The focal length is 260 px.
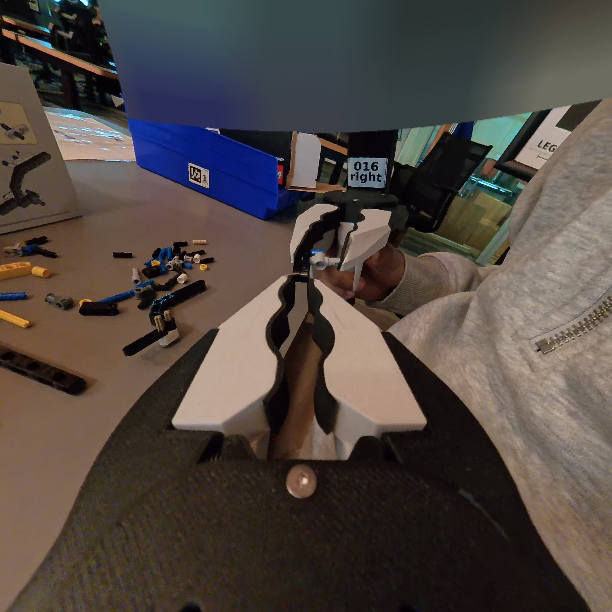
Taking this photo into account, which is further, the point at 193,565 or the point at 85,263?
the point at 85,263

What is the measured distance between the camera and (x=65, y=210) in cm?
27.5

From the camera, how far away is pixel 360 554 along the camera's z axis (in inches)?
1.63

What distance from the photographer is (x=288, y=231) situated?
446 millimetres

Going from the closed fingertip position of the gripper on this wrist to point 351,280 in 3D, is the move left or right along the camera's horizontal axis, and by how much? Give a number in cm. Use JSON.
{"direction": "right", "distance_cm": 4.5}

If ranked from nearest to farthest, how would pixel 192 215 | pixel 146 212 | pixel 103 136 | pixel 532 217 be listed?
pixel 532 217
pixel 146 212
pixel 192 215
pixel 103 136

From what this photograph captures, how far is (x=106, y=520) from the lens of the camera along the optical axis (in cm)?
4.8

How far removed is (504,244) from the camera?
3.196 meters

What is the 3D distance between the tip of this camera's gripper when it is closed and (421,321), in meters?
0.100

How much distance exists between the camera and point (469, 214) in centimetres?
372.3

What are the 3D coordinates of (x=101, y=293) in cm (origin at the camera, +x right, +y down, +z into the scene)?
(-17.0, -1.0, 21.4)

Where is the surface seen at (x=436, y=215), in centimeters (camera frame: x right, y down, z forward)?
(96.8, -67.2, 190.8)

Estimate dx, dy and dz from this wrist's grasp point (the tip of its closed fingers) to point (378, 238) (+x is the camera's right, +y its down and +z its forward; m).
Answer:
(0.050, -0.032, 0.025)

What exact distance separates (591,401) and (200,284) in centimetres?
26.3

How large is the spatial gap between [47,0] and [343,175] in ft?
17.666

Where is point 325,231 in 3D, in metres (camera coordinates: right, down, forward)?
(0.017, -0.063, 0.218)

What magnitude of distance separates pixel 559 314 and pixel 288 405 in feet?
0.530

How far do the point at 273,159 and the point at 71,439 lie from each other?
38.5 centimetres

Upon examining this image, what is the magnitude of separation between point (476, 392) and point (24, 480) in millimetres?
225

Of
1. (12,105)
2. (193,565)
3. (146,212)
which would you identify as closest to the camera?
(193,565)

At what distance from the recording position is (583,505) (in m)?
0.086

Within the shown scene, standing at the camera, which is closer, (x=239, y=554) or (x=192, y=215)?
(x=239, y=554)

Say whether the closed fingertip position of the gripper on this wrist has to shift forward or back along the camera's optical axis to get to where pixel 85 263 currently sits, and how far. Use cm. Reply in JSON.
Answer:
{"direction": "forward", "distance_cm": 8.4}

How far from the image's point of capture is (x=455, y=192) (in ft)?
5.914

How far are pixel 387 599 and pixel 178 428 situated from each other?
52 mm

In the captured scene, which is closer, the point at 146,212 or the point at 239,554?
the point at 239,554

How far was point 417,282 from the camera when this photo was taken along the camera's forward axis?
287 millimetres
